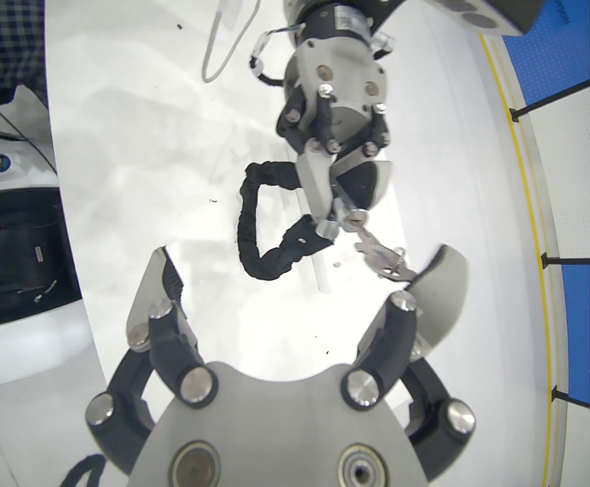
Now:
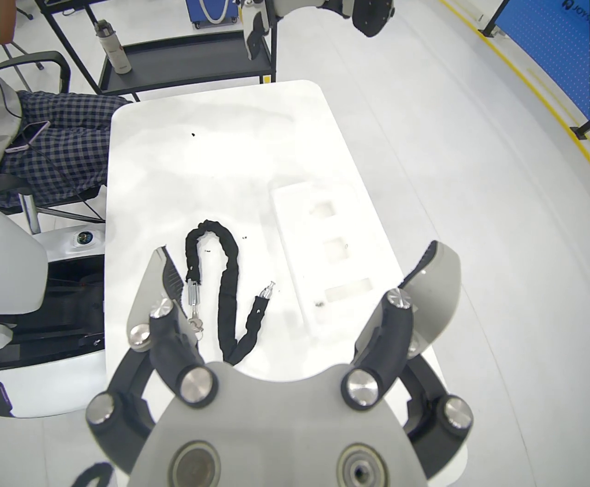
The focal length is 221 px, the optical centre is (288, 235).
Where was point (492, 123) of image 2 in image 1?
[454, 88]
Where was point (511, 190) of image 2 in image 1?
[454, 157]
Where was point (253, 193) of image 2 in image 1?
[264, 131]
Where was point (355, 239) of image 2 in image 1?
hidden
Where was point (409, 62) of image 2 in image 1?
out of view
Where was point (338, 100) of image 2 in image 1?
hidden
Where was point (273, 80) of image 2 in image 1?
out of view
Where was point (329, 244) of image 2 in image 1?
hidden
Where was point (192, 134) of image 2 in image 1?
[176, 26]
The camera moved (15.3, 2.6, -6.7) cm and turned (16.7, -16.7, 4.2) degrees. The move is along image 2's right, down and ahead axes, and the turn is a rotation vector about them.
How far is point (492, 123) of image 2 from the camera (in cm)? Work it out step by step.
Same point in image 1: (454, 88)
Lens distortion: too large to triangulate
Depth by eye ≈ 152.5 cm
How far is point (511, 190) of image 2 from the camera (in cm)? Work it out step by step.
Same point in image 1: (454, 157)
Lens distortion: too large to triangulate
Depth by eye ≈ 131.5 cm
